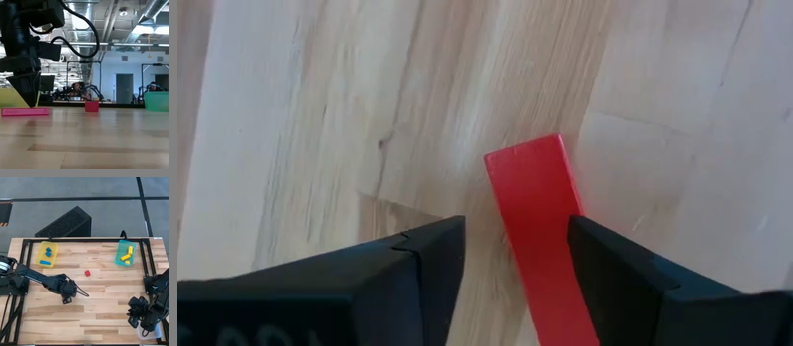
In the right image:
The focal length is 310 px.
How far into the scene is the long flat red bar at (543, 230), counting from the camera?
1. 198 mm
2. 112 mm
2
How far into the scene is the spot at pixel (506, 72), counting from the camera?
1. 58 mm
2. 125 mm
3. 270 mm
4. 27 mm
2
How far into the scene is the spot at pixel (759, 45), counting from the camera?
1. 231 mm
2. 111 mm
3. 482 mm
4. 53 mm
2
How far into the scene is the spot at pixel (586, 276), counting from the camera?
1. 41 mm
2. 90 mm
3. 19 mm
2
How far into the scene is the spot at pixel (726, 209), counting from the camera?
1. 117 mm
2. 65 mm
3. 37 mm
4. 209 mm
1
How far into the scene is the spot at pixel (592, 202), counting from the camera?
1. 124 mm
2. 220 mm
1
